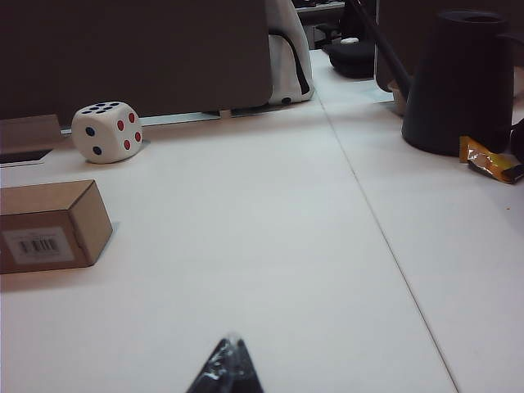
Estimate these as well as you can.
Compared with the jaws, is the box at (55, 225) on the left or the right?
Left.
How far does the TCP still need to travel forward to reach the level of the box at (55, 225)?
About 22.3 centimetres.
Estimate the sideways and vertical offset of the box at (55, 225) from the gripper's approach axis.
Left by 19.7 centimetres, then down by 12.9 centimetres.
